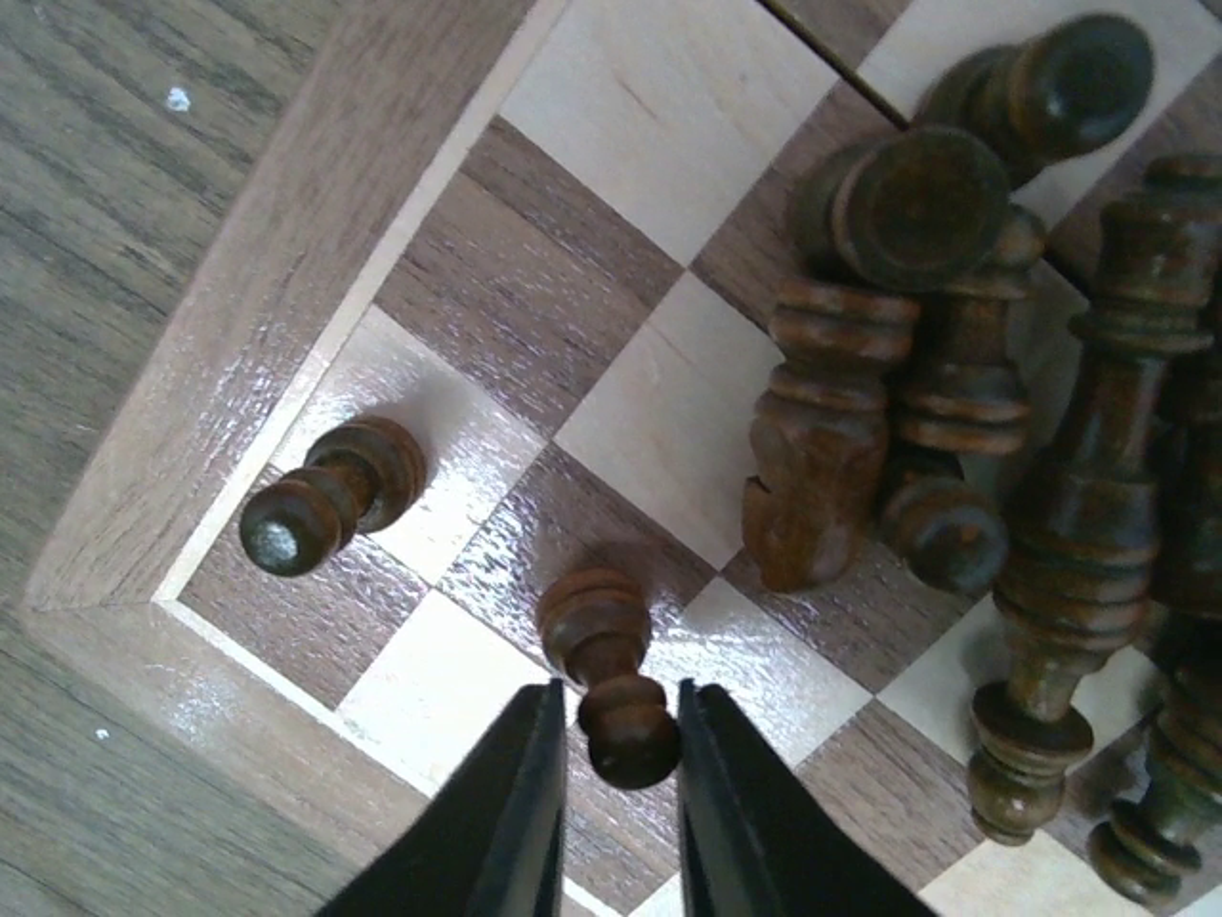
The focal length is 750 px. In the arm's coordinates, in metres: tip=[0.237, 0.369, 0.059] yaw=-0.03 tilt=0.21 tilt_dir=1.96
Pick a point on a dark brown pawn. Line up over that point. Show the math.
Dark brown pawn: at (363, 476)
Where the gripper would land: (629, 658)
Gap right in the image ≈ -0.034 m
Gap up in the image ≈ 0.031 m
Image right, in the arm's axes = (cos(yaw), sin(yaw)) = (cos(-0.03), sin(-0.03)) = (1.000, -0.030)
Image up, in the arm's axes = (-sin(yaw), cos(yaw)) = (0.030, 1.000)
Move = gap right × image right + gap up × image up = -0.034 × (1.000, -0.030) + 0.031 × (0.030, 1.000) = (-0.033, 0.032) m
Goal = tip + move = (0.237, 0.369) + (-0.033, 0.032) = (0.204, 0.401) m
Length of the move = √((-0.033)² + 0.032²) = 0.046 m
Lined up to begin with (within 0.02 m)? 0.046 ≥ 0.02, so no
